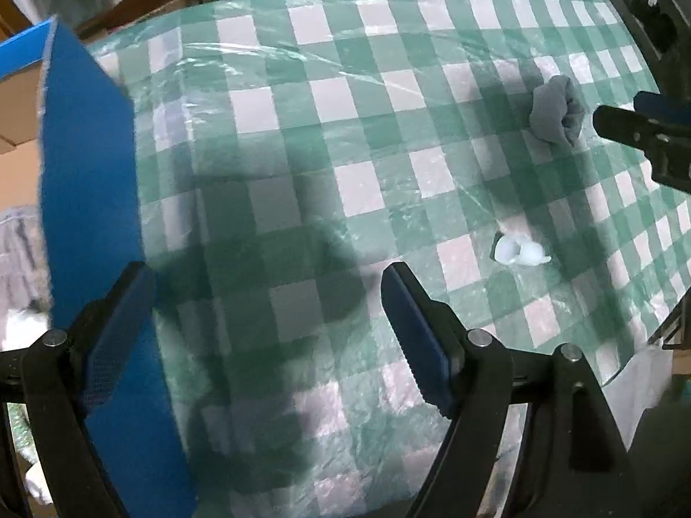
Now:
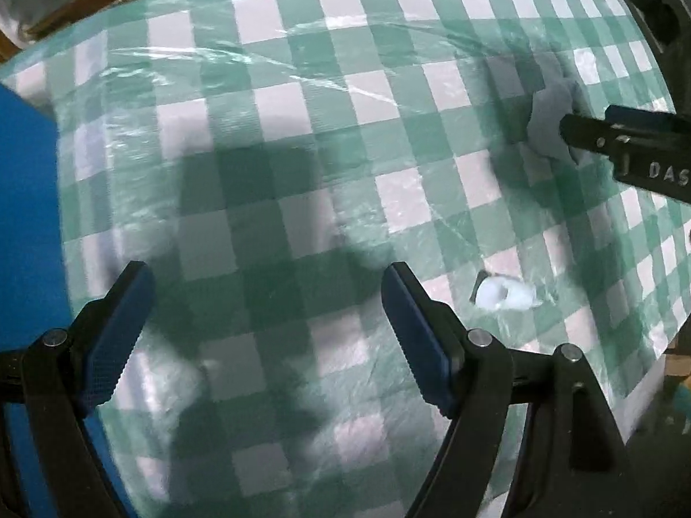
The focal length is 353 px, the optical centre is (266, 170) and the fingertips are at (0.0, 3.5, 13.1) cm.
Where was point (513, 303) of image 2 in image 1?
[525, 259]
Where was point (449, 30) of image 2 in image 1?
[463, 38]
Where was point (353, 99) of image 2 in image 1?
[389, 92]
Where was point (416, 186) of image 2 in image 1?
[442, 161]
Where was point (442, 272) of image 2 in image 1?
[465, 232]
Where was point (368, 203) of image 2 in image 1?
[404, 173]
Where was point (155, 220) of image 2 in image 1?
[232, 182]
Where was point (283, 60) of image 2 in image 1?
[332, 58]
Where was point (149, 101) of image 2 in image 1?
[223, 87]
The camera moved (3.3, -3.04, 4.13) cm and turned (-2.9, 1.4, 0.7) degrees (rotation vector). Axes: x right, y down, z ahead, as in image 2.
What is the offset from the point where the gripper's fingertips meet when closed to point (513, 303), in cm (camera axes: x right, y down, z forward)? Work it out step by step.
Match in image 1: (525, 259)
Lens distortion: too large to triangulate
Estimated depth: about 16.7 cm
Right of the camera: about 15.3 cm
Down from the camera: about 8.2 cm
From the fingertips = (right, down, depth) - fingertips = (15.3, 8.2, 16.7) - (0.0, 3.5, 13.1) = (15.3, 4.7, 3.6) cm
Is that point where the fingertips would close? no
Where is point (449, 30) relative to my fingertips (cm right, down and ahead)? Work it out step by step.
Match in image 1: (463, 38)
Lens distortion: too large to triangulate
Estimated depth: about 22.3 cm
Right of the camera: about 13.7 cm
Down from the camera: about -10.5 cm
From the fingertips = (right, down, depth) - fingertips = (13.7, -10.5, 22.3) - (0.0, 3.5, 13.1) = (13.7, -14.0, 9.2) cm
Is that point where the fingertips would close? no
